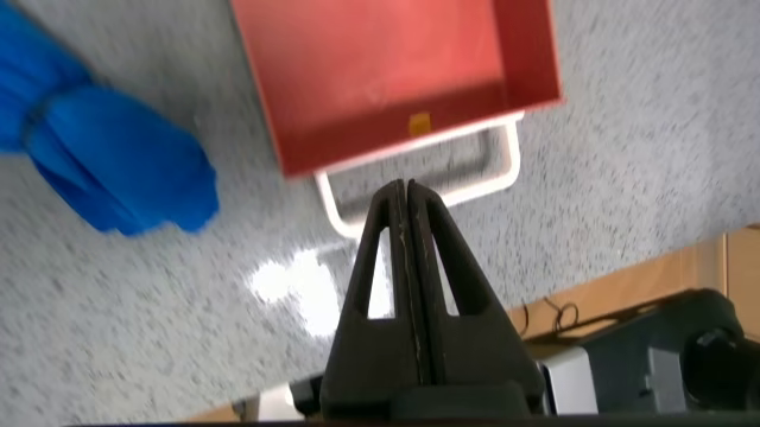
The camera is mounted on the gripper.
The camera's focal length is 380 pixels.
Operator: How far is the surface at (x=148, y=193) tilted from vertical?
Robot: 73 degrees
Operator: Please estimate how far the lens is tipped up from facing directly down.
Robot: 19 degrees
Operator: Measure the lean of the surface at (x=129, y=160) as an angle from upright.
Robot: 85 degrees
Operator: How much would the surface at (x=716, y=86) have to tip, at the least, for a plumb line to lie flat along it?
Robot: 90 degrees
